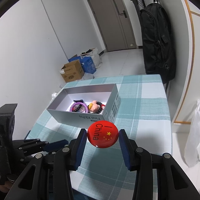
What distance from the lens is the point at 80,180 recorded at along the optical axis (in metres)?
0.13

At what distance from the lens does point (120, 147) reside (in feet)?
0.53

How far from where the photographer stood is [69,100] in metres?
0.32

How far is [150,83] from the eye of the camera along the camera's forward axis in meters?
0.27

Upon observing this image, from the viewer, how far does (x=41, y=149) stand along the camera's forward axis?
146mm

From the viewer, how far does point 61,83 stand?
1.28 meters

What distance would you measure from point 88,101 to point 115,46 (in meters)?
2.46

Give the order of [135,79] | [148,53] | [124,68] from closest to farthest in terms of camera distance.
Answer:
[135,79] < [148,53] < [124,68]

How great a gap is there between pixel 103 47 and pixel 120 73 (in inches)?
61.08

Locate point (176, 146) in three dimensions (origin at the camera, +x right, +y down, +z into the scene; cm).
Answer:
(49.9, 29.1, 41.4)

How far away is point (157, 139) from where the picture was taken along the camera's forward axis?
145mm

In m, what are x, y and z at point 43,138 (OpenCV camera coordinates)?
(-0.180, 0.118, 0.241)

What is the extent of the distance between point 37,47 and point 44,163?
4.247ft

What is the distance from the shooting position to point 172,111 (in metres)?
0.43

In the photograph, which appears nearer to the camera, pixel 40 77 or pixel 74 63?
pixel 40 77

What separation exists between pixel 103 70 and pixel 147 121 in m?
1.42

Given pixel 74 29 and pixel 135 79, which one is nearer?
pixel 135 79
